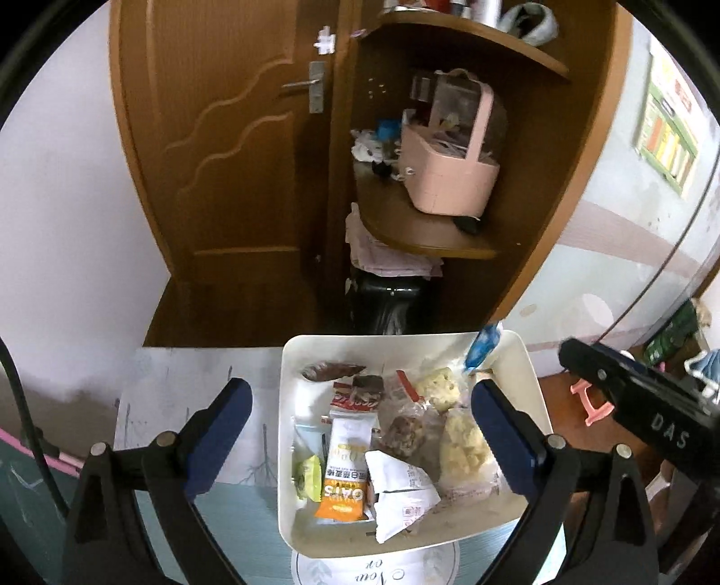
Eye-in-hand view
Q: Locate a white bin with one point.
A: (531, 383)
Q: Find the blue packet. Give the pixel, then the depth in mm.
A: (483, 346), 326 mm
Q: Does pixel (348, 300) sit beyond the 500 mm mark from the camera?
A: Yes.
